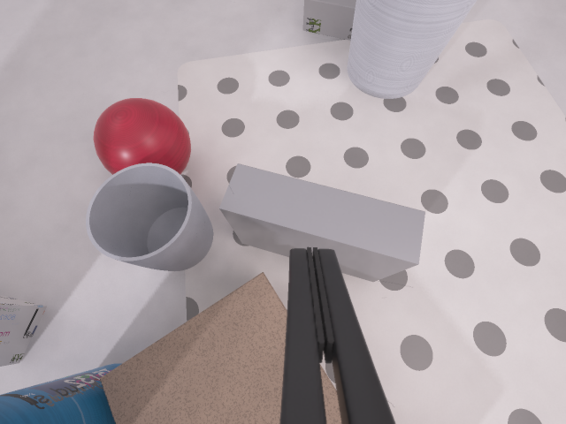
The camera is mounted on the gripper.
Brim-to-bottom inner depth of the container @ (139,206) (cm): 6.1
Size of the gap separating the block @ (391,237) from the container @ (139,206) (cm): 2.0
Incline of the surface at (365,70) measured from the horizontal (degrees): 85
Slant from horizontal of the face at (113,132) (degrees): 23
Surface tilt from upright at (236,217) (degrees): 0
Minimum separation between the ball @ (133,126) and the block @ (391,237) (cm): 6.0
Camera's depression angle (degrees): 69
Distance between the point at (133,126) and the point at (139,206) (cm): 5.7
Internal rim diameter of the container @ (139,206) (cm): 5.8
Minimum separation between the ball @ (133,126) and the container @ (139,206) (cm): 0.6
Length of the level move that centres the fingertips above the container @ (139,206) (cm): 10.3
